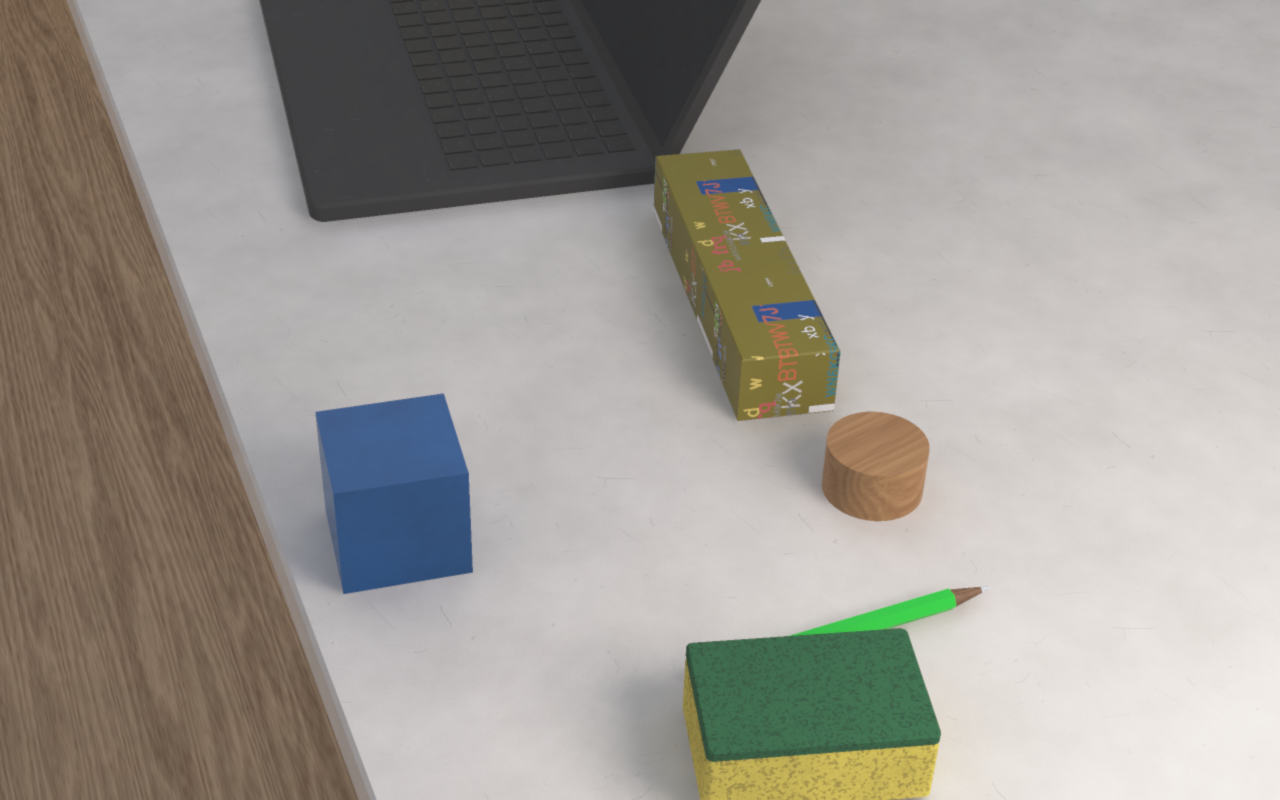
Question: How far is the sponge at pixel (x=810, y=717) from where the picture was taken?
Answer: 692 millimeters

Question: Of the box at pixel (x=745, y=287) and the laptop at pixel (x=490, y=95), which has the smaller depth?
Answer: the box

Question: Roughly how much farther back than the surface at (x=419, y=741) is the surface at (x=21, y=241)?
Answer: 1893 millimeters

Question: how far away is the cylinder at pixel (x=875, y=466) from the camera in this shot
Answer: 827 millimeters

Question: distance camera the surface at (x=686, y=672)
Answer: 723 millimeters

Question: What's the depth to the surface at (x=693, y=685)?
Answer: 705 millimeters

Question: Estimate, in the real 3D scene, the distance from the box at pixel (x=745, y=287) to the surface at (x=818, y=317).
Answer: 43 millimeters

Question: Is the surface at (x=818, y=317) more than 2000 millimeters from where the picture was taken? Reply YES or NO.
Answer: NO

